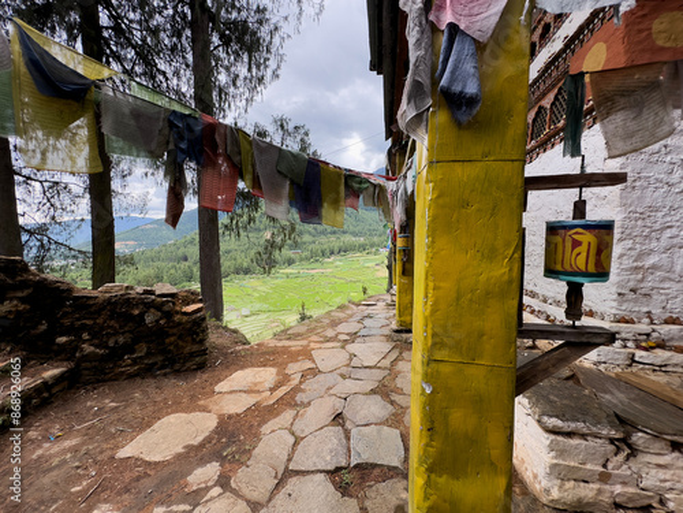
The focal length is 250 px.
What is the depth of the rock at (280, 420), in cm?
274.2
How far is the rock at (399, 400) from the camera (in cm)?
312.9
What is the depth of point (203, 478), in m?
2.100
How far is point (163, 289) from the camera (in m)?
4.057
